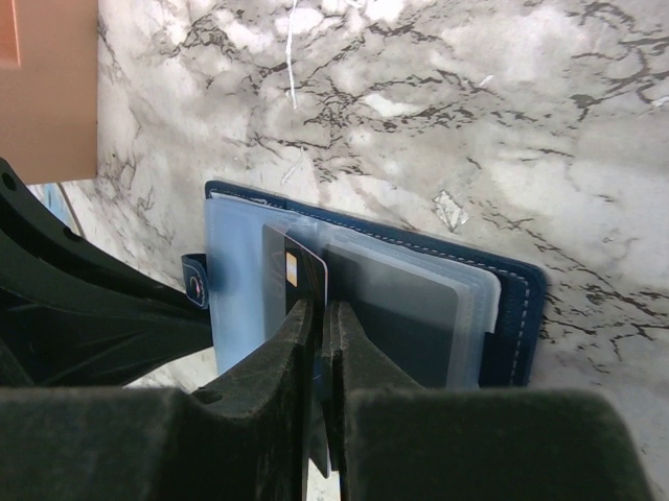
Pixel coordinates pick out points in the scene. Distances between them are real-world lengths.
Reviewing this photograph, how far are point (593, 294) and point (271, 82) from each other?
131 millimetres

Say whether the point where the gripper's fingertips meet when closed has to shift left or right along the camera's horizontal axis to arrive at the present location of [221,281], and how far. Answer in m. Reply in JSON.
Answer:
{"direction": "left", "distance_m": 0.049}

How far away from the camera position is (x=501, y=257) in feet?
0.390

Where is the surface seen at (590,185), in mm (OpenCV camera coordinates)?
(57, -15, 100)

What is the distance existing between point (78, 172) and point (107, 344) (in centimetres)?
18.1

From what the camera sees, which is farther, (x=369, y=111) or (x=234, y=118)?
(x=234, y=118)

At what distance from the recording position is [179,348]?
0.218 meters

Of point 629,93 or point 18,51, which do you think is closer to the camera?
point 629,93

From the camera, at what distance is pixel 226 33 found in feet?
0.608

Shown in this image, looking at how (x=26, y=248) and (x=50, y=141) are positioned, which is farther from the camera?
(x=50, y=141)

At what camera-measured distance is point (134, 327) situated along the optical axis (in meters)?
0.198

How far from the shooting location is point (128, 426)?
32 millimetres

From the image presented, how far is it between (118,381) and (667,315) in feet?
0.695

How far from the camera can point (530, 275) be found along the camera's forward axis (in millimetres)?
114

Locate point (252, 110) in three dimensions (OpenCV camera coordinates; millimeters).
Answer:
(-33, -56, 183)

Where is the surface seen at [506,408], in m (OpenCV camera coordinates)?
(0.013, 0.012, 0.033)

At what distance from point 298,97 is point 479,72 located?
0.071m

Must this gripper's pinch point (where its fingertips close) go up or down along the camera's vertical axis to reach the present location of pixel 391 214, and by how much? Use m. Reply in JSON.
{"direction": "up", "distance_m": 0.031}

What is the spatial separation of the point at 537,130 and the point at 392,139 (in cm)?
4.4

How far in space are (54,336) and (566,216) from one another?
0.630ft

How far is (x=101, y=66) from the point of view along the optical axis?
28.5cm

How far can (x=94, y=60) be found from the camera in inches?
11.30

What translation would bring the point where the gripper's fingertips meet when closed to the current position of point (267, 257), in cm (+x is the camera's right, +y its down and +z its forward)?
(-2.4, -1.7, 3.8)

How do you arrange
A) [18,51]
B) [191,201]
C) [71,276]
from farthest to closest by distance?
[18,51] > [191,201] > [71,276]

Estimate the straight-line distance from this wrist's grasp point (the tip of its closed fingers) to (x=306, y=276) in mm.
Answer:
21

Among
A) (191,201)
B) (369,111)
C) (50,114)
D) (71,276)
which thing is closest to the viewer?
(369,111)

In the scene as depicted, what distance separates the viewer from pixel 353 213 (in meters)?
0.155
